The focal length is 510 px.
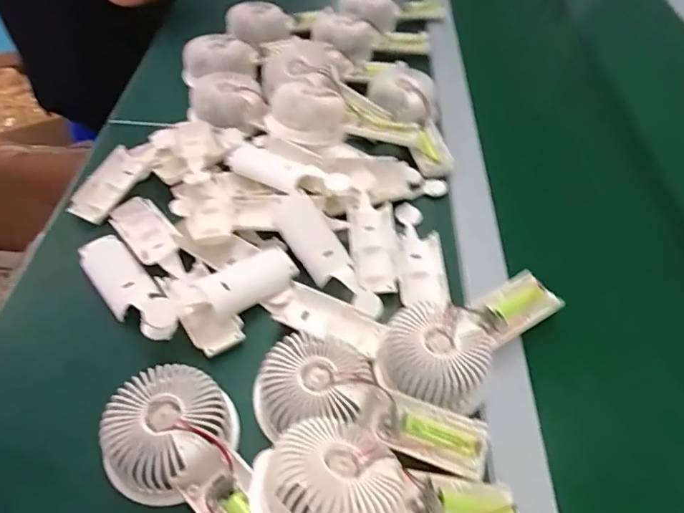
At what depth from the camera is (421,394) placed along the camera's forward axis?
367 millimetres

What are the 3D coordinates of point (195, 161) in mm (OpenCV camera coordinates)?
(-146, -95, 500)

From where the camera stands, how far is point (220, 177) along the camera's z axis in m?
0.499

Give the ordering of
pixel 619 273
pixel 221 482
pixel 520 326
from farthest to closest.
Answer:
pixel 619 273 → pixel 520 326 → pixel 221 482

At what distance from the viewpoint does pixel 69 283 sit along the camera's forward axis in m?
0.436

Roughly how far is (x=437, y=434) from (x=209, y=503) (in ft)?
0.508

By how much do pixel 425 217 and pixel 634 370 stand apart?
0.255 metres

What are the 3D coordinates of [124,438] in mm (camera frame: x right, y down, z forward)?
(-139, 116, 319)

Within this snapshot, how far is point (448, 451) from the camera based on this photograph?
13.42 inches

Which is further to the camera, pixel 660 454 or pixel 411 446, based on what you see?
pixel 660 454

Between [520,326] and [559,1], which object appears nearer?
[520,326]

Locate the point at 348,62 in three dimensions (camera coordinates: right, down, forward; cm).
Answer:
(0.8, -25.7, 67.0)

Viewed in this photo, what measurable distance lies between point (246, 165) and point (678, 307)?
1.466ft

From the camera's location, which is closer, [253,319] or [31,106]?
[253,319]

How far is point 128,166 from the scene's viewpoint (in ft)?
1.711

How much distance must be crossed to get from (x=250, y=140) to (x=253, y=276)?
0.698 ft

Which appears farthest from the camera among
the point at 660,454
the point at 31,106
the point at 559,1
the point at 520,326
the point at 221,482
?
the point at 31,106

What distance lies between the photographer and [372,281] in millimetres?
452

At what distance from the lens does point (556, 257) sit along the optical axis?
0.613 m

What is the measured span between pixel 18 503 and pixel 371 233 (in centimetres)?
34.3

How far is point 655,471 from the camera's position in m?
0.481

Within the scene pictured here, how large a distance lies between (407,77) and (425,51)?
12.0 centimetres

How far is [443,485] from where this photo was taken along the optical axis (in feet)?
1.059
